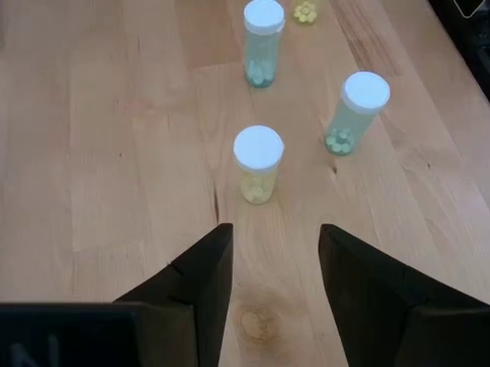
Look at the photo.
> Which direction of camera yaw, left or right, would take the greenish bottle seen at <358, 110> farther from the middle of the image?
left
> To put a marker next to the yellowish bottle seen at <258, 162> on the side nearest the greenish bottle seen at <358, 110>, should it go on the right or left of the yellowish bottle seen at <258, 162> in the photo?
right
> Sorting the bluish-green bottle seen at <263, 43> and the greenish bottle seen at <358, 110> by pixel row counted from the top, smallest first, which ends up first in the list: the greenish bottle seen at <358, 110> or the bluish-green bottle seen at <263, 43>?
the bluish-green bottle
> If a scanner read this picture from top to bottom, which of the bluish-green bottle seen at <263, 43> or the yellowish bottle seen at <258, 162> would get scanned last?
the yellowish bottle
